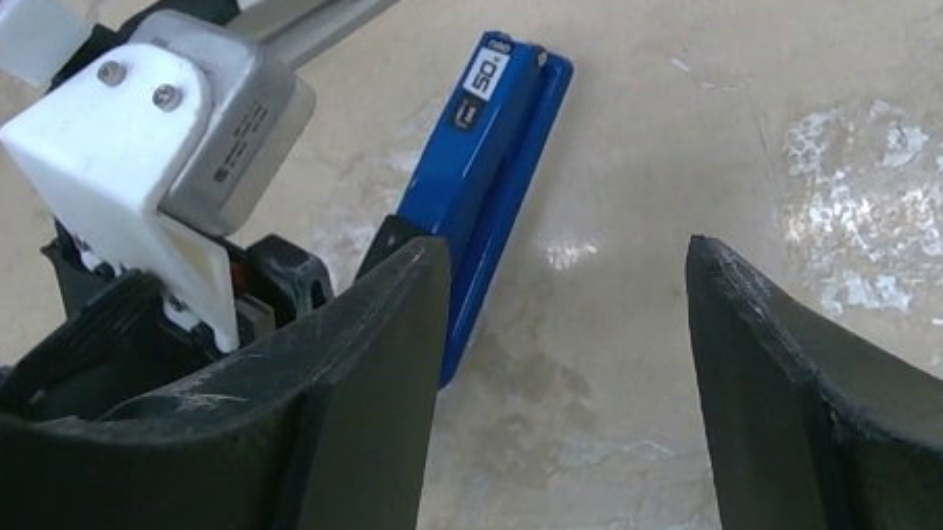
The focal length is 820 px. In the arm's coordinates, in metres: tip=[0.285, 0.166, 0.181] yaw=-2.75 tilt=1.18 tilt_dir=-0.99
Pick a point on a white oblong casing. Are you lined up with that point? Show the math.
White oblong casing: at (34, 32)
Spot straight below the gripper: (760, 318)
Error right in the image: about -0.116 m
Error up in the image: about 0.053 m
Image right, in the arm's axes = (cos(yaw), sin(yaw)) = (cos(-2.75), sin(-2.75)) = (-0.924, -0.382)
Image up, in the arm's axes = (-sin(yaw), cos(yaw)) = (0.382, -0.924)
Move = error right * image right + error up * image up = -0.116 * (-0.924, -0.382) + 0.053 * (0.382, -0.924) = (0.127, -0.005) m
Goal = tip + move = (0.285, 0.166) + (0.127, -0.005) = (0.412, 0.161) m
Length of the move = sqrt(0.127^2 + (-0.005)^2) = 0.127 m
Lined up (within 0.02 m)? 0.127 >= 0.02, so no
